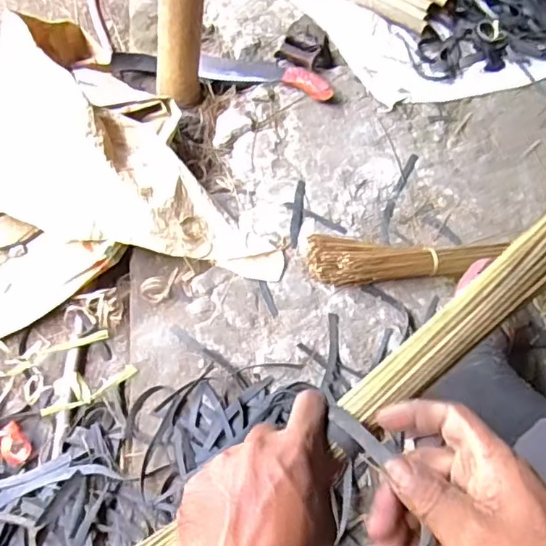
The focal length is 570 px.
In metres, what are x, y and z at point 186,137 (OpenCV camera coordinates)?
(-0.164, -0.256, 1.090)

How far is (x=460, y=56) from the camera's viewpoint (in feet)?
4.118

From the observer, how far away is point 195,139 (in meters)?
1.094

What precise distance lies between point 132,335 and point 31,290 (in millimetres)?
204

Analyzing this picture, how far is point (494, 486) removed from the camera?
299 millimetres

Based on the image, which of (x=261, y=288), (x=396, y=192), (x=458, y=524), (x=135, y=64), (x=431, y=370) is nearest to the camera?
(x=458, y=524)

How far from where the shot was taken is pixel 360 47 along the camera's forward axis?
122.5 centimetres

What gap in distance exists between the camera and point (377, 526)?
328 millimetres

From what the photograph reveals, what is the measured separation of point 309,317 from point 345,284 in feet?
0.266

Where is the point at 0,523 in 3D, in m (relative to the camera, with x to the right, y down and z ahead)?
(-0.363, 0.334, 0.764)

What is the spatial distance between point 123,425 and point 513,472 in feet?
2.107

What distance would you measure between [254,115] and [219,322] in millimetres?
440

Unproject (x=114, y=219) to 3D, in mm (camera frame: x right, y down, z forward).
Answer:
(-250, -85, 907)

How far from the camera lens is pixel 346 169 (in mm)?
1040

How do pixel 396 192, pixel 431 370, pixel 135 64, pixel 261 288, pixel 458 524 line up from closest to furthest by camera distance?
1. pixel 458 524
2. pixel 431 370
3. pixel 261 288
4. pixel 396 192
5. pixel 135 64

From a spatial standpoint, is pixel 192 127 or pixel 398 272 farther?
pixel 192 127

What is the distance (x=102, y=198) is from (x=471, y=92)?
2.604 feet

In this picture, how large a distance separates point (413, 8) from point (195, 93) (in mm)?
529

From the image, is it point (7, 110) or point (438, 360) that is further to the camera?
point (7, 110)

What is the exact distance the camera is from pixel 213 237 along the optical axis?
93.2cm

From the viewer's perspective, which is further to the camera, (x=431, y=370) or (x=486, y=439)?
(x=431, y=370)

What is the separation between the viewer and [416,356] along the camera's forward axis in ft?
1.297

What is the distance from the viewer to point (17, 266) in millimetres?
985
